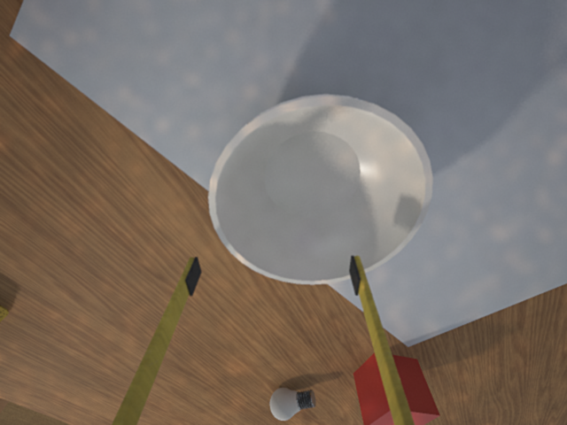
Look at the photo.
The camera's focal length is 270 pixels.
the bowl seen at 320,189 vs the bulb seen at 291,402 nearer: bowl
the cube seen at 376,395-the point at 414,24 closer to camera: point at 414,24
viewer distance to the point at 454,110 (meters): 0.133
the point at 455,280 camera depth (meters): 0.206
the point at 437,261 depth (from camera) (meters): 0.194
depth to the point at 293,137 (meters): 0.136
